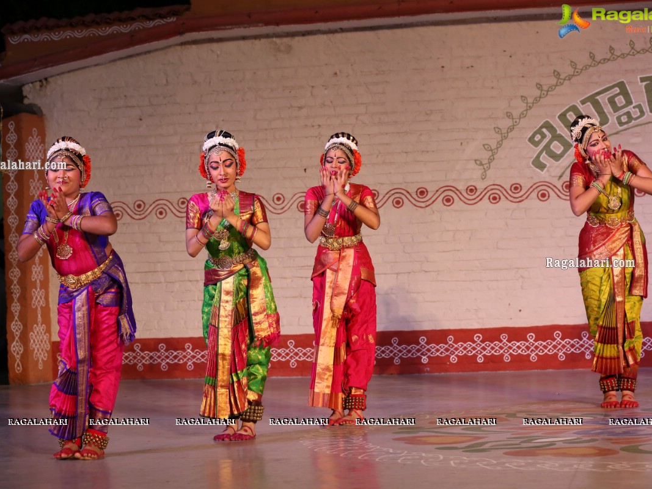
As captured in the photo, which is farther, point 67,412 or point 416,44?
point 416,44

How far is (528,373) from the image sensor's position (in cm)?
741

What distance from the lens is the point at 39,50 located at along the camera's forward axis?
8187mm

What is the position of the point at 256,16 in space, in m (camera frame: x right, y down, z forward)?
(-0.58, -1.90, 7.64)

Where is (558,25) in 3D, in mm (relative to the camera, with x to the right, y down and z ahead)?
(1950, -1840, 7673)

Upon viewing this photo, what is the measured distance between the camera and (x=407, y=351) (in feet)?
25.6

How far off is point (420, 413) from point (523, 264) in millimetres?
2613

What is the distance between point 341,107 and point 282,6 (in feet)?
3.23

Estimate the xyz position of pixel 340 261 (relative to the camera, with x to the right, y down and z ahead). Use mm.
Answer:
(86, 99, 5374)

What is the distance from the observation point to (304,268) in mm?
7932

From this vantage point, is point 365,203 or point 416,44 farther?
point 416,44

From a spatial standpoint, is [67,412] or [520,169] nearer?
[67,412]

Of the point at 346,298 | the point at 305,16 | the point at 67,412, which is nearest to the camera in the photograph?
the point at 67,412

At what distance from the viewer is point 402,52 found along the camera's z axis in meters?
7.84

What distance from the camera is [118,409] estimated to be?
6.35 meters

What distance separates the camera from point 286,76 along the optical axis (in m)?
7.99

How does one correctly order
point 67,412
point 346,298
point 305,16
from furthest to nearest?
1. point 305,16
2. point 346,298
3. point 67,412

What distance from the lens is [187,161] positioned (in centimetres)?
810

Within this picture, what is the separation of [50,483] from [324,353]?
1878mm

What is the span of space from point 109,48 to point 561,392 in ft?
15.2

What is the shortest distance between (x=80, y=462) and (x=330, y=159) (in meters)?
2.16

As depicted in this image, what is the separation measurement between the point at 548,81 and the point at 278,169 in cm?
240

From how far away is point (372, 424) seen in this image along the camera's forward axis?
516 centimetres
